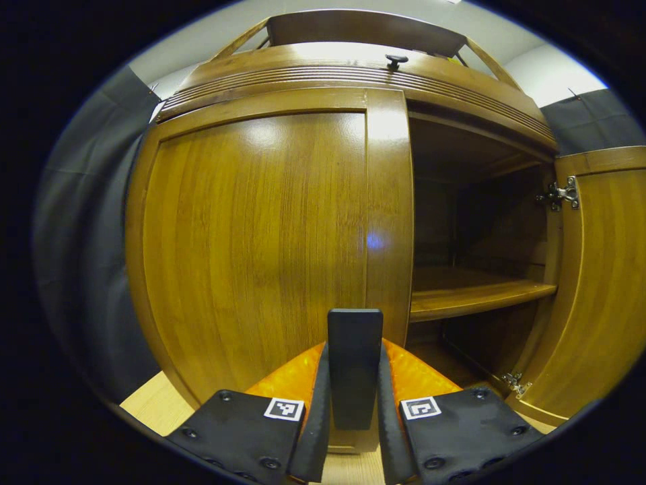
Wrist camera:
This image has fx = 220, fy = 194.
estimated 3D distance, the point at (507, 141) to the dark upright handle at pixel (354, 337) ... 30.1 cm
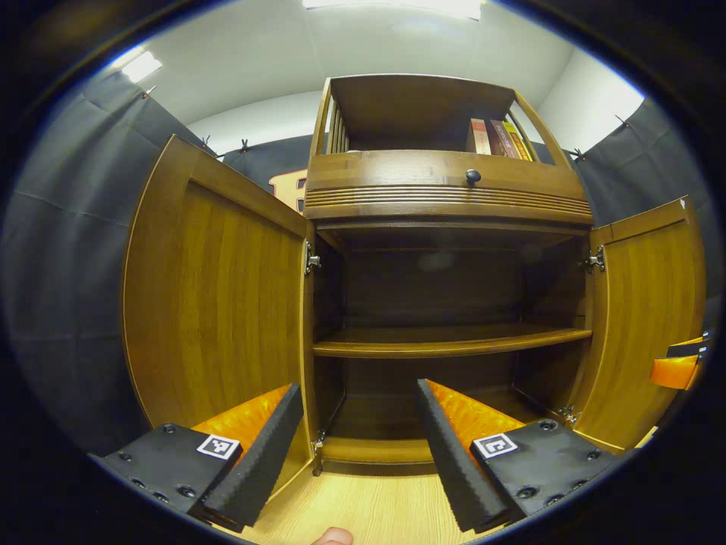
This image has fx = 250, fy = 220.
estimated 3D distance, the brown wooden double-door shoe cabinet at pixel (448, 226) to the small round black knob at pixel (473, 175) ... 11.3 cm
